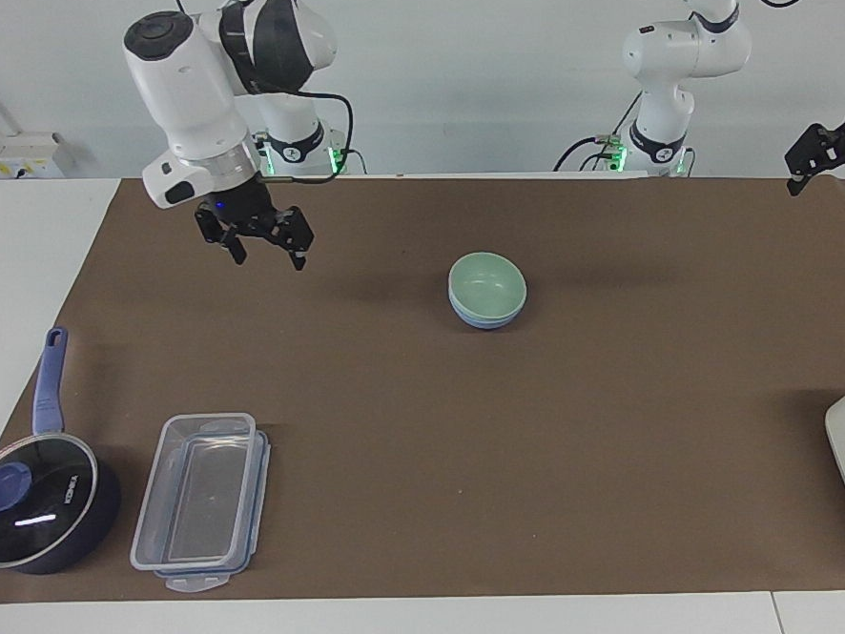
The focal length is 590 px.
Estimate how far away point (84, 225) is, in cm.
114.8
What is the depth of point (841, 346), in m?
1.03
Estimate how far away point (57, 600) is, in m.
0.77
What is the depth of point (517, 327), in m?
1.03
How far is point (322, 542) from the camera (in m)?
0.82
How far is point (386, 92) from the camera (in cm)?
178.7
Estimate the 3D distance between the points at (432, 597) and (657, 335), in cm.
56.0
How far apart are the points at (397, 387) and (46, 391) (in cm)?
50.3
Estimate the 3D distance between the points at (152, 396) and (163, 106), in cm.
54.1
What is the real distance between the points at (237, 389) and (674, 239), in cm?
84.7
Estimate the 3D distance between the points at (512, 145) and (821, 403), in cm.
130.2
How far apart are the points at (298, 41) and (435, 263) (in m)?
0.52
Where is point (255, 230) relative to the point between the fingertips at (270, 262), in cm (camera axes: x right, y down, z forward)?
1.0, -3.8, -8.2
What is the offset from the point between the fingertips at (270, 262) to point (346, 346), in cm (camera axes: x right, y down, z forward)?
7.4, 13.6, 15.9
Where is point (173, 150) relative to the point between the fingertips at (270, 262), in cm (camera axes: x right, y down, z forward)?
-4.0, -11.6, -19.2
